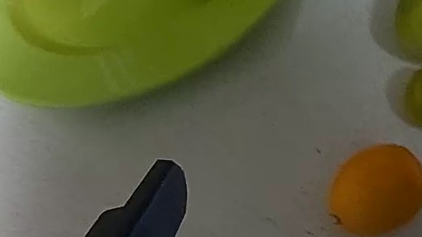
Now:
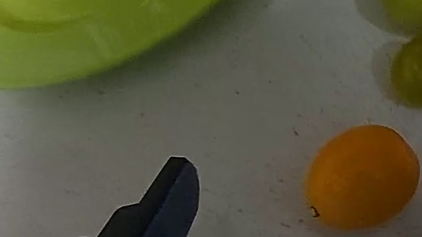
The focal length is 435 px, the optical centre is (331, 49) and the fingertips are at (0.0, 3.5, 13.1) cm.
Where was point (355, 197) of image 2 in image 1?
[372, 207]
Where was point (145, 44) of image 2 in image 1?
[181, 70]
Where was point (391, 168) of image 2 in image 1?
[404, 181]
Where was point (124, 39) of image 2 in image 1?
[156, 64]
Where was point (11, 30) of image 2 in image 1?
[48, 53]
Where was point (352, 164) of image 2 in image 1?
[369, 177]
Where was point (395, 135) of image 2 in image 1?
[407, 152]
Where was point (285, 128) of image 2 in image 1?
[308, 146]
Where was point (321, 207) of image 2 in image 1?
[342, 215]
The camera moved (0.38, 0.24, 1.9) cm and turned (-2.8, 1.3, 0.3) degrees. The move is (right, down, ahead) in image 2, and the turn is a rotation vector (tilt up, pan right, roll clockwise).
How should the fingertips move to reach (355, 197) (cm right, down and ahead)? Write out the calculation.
Same point in image 1: (372, 207)
Lens distortion: too large to triangulate
Depth by eye ≈ 12.5 cm
Right of the camera ≈ 0.7 cm
Down from the camera ≈ 4.5 cm
Offset = (right, down, depth) − fingertips = (0.7, 4.5, 12.5) − (0.0, 3.5, 13.1) = (0.7, 1.0, -0.6) cm
Between the fingers? yes
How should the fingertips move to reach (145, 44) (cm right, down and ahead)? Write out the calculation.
Same point in image 1: (181, 70)
Lens distortion: too large to triangulate
Depth by eye ≈ 15.5 cm
Right of the camera ≈ -7.1 cm
Down from the camera ≈ -0.2 cm
Offset = (right, down, depth) − fingertips = (-7.1, -0.2, 15.5) − (0.0, 3.5, 13.1) = (-7.1, -3.7, 2.4) cm
Between the fingers? no
